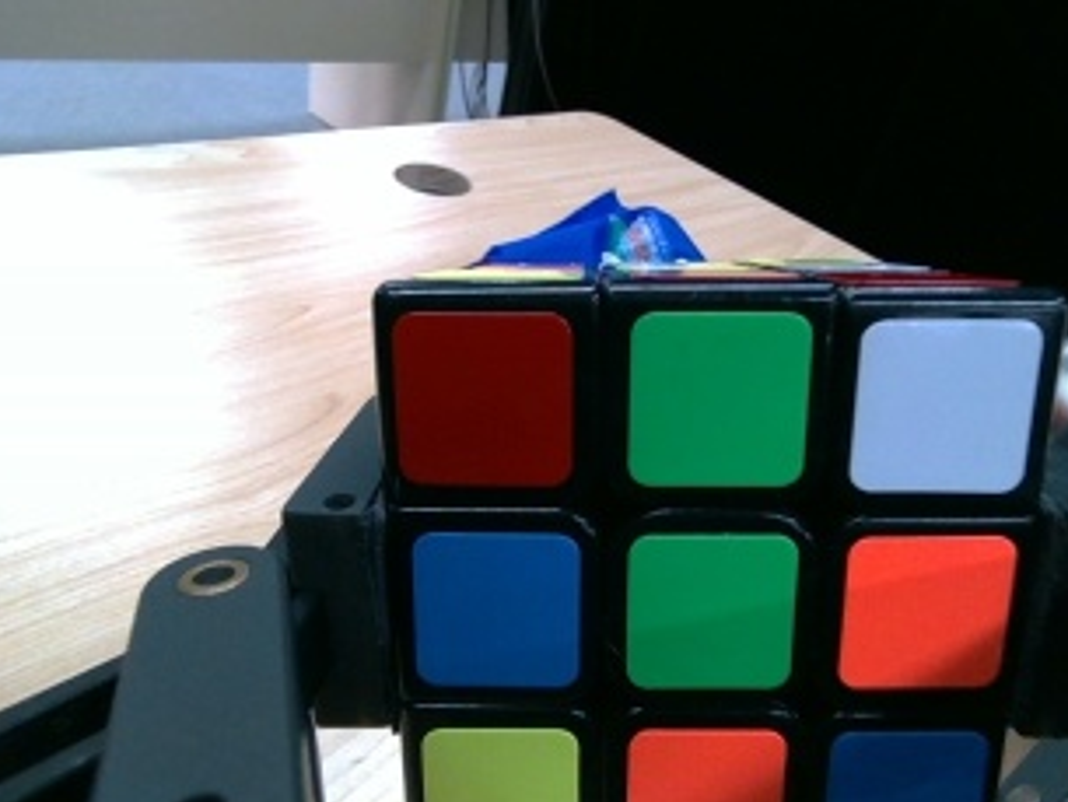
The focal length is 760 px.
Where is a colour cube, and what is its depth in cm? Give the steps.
Pixel: (716, 453)
Edge pixels: (386, 553), (1031, 553)
Size in pixels = 1031 - 386 = 645 px
Actual size ≈ 6.2 cm
Depth = focal length * actual size / size in pixels = 760 * 6.2 / 645 = 7.3 cm
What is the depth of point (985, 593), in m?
0.07
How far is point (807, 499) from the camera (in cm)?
7.2
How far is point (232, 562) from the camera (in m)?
0.07
